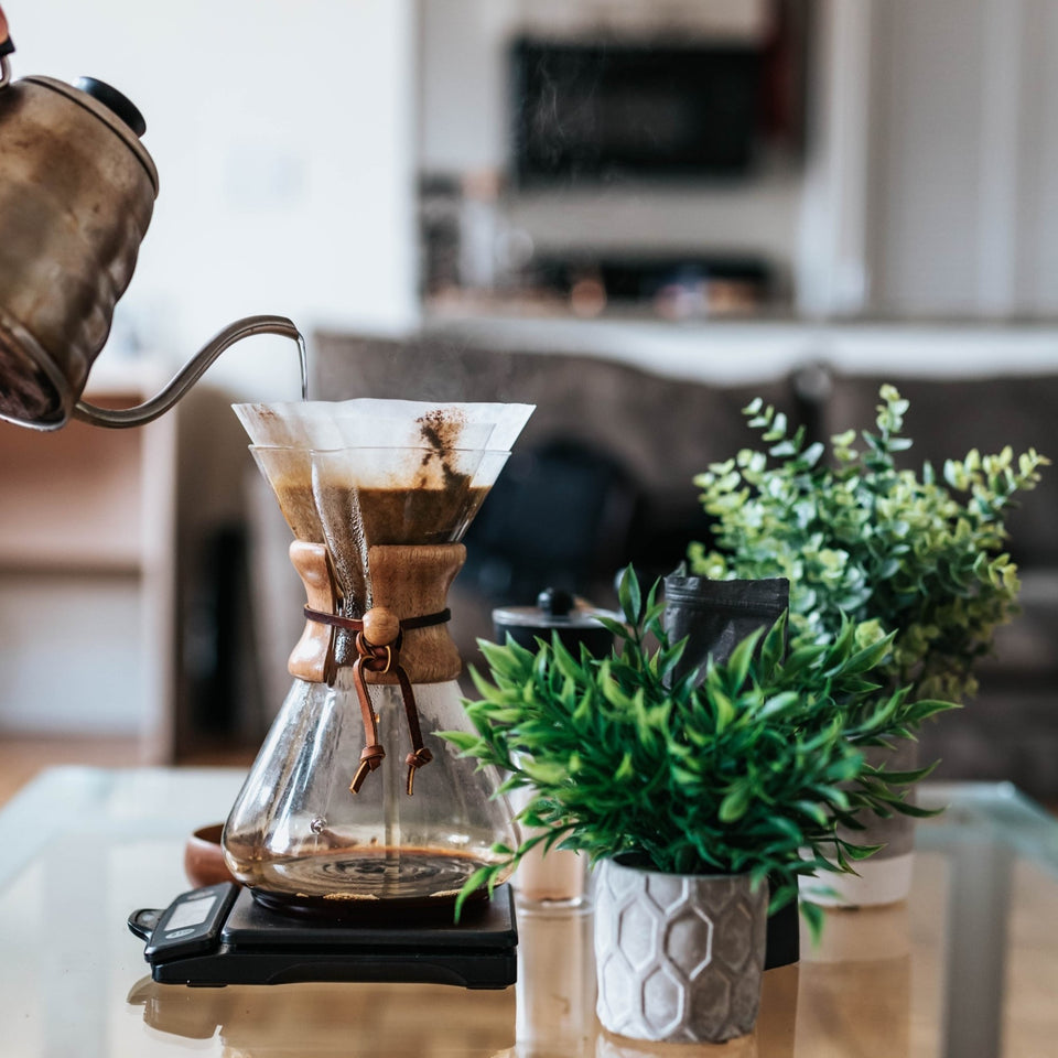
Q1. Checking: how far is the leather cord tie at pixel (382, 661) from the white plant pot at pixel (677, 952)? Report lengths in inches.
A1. Approximately 7.6 inches.

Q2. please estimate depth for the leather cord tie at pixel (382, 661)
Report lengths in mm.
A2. Approximately 963 millimeters.

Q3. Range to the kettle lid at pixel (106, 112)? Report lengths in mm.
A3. Approximately 921 millimeters.

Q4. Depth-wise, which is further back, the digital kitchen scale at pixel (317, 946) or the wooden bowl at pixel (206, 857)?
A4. The wooden bowl.

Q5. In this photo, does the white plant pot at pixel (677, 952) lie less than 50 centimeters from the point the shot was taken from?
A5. Nope.

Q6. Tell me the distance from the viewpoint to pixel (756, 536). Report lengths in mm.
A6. Approximately 1138 millimeters.

